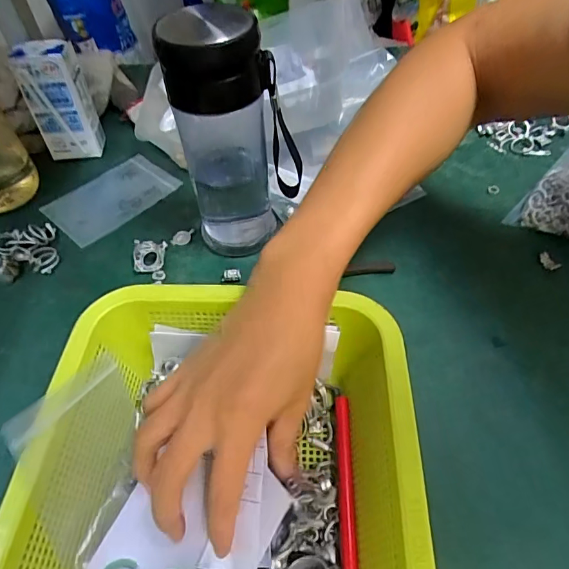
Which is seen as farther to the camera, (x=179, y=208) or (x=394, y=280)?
(x=179, y=208)

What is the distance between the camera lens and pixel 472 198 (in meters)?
0.443

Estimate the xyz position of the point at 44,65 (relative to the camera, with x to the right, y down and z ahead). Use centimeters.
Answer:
(-22.6, -20.6, 42.3)

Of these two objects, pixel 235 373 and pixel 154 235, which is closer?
pixel 235 373

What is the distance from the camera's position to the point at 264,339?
22.7cm

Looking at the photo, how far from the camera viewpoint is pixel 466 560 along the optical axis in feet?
0.839

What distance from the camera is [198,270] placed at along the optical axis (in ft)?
1.290

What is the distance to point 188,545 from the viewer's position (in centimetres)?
24.7

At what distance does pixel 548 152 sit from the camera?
471 millimetres

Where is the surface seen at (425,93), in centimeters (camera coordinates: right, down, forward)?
(8.9, -12.1, 28.5)

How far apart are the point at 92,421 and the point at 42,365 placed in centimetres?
10.4

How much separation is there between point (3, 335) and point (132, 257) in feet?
0.383

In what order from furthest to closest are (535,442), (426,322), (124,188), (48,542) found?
1. (124,188)
2. (426,322)
3. (535,442)
4. (48,542)

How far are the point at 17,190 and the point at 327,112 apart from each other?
325 mm

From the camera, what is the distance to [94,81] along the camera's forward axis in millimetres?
526

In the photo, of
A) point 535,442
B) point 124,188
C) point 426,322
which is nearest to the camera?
point 535,442

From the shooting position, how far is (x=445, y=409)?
0.993 feet

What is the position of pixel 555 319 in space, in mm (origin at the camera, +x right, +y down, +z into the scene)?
(212, 27, 352)

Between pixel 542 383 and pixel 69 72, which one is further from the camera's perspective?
pixel 69 72

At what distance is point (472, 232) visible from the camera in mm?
415

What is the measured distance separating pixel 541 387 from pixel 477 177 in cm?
23.0

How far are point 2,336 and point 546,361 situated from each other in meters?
0.414

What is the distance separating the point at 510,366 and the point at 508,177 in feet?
0.733
